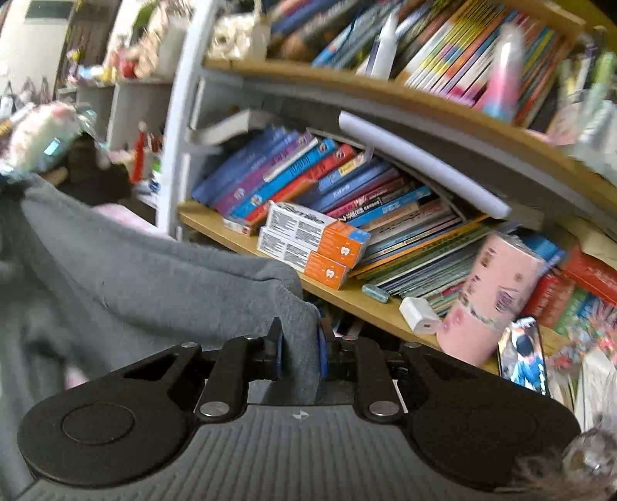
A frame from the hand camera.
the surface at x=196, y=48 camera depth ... 377 mm
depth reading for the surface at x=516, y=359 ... 293 mm
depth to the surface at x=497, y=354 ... 327 mm
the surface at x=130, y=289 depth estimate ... 161 mm
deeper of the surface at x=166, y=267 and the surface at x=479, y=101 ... the surface at x=479, y=101
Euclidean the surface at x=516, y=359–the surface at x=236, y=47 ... 630 mm
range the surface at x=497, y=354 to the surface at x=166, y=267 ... 428 mm
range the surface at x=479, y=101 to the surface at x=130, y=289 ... 441 mm
